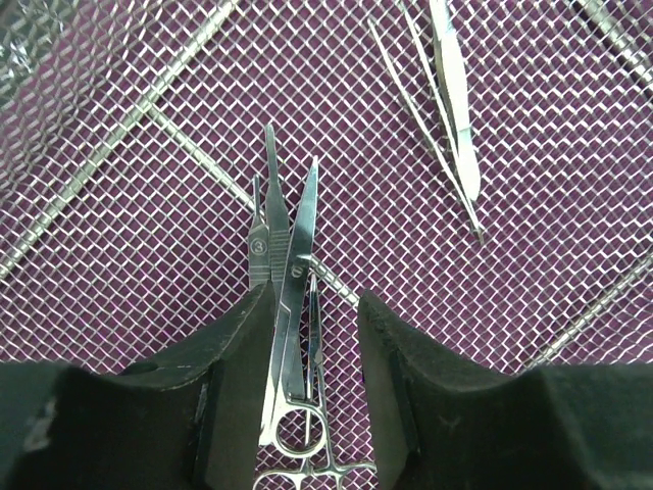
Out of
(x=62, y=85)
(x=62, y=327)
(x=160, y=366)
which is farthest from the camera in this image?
(x=62, y=327)

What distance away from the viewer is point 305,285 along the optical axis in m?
0.176

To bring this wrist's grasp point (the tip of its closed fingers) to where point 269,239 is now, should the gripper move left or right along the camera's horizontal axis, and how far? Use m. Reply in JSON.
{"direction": "left", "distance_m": 0.019}

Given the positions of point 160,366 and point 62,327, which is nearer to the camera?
point 160,366

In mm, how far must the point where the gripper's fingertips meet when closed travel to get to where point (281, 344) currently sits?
43

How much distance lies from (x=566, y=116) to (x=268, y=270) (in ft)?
0.476

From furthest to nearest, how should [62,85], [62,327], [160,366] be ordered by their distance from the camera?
[62,327] > [62,85] > [160,366]

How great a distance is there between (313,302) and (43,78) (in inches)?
5.58

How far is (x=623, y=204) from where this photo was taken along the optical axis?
179 mm

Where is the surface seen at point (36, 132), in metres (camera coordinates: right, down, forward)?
(-0.113, -0.046, 0.158)

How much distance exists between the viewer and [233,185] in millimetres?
169

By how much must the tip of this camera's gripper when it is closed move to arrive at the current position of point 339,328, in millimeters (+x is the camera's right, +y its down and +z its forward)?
(11, 18, 34)

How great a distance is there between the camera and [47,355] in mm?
179

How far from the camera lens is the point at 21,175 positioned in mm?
162

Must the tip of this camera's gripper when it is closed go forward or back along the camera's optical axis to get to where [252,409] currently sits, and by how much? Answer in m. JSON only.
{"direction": "back", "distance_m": 0.045}

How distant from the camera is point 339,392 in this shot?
190 mm

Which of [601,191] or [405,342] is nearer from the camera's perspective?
[405,342]

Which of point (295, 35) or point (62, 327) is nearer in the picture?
point (295, 35)

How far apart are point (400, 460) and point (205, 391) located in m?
0.037

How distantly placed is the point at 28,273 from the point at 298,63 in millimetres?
146

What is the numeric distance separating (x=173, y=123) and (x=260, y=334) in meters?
0.098

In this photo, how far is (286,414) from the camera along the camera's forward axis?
0.189 metres

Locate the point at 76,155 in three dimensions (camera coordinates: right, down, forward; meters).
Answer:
(-0.101, -0.038, 0.164)

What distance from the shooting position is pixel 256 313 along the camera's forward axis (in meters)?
0.115

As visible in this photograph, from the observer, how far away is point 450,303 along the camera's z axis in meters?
0.184

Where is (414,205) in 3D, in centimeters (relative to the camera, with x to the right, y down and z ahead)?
(4.2, -1.8, 17.5)

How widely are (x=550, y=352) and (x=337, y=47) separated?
0.169 m
